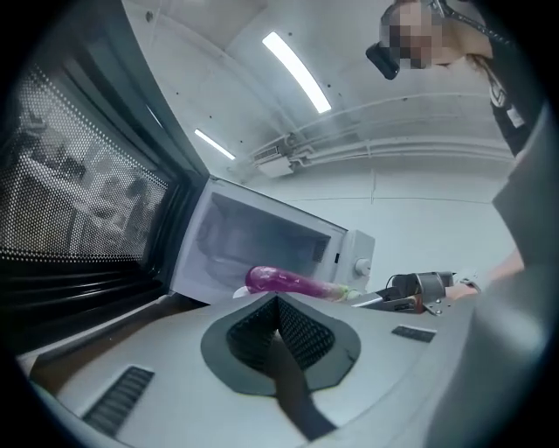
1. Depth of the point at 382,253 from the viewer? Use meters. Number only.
1.50
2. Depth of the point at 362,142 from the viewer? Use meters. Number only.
1.66
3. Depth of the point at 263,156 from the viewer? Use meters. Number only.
2.93
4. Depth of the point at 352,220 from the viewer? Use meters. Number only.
1.94
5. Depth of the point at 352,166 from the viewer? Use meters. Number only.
2.28
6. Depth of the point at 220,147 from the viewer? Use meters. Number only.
2.77
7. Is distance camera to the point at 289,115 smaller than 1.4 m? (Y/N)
N
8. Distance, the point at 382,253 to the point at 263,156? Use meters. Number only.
3.05
